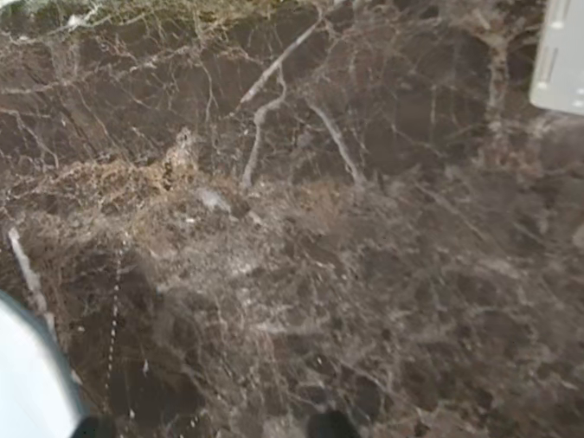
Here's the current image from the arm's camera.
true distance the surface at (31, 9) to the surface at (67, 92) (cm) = 6
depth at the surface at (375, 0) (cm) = 24
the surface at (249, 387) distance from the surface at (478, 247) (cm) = 9
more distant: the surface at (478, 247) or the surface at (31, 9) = surface at (31, 9)
